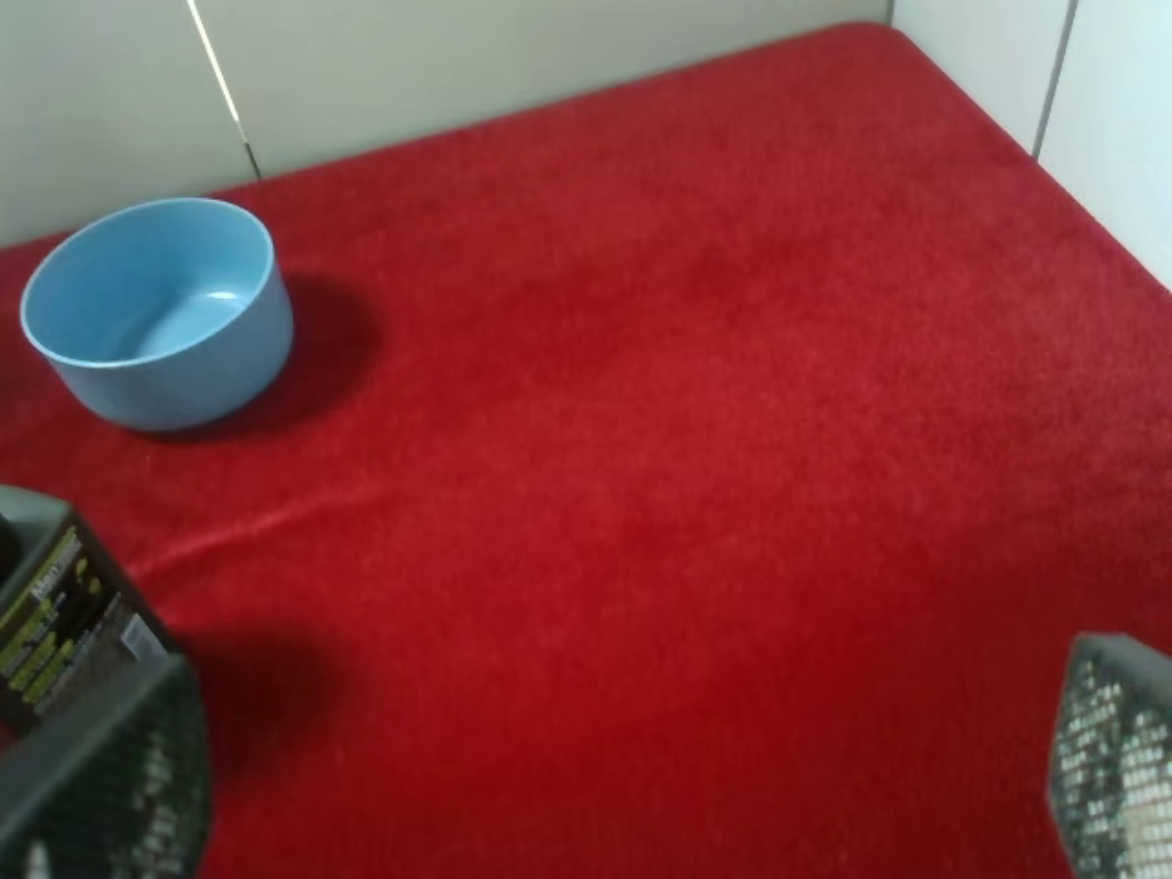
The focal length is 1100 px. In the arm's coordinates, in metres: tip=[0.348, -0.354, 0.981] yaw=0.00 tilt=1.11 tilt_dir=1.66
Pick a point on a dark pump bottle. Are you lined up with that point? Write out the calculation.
Dark pump bottle: at (55, 614)
Where the gripper would land if lowered vertically: below the image
Gap right in the image ≈ -0.204 m
Gap up in the image ≈ 0.139 m
Image right, in the arm's axes = (cos(yaw), sin(yaw)) = (cos(0.00), sin(0.00)) = (1.000, 0.000)
Image up, in the arm's axes = (-sin(yaw), cos(yaw)) = (0.000, 1.000)
Move = gap right · image right + gap up · image up = -0.204 · (1.000, 0.000) + 0.139 · (0.000, 1.000) = (-0.204, 0.139) m
New position = tip + move = (0.348, -0.354) + (-0.204, 0.139) = (0.144, -0.215) m
Length of the move = √((-0.204)² + 0.139²) = 0.247 m
Lined up (within 0.02 m)? 0.247 ≥ 0.02, so no
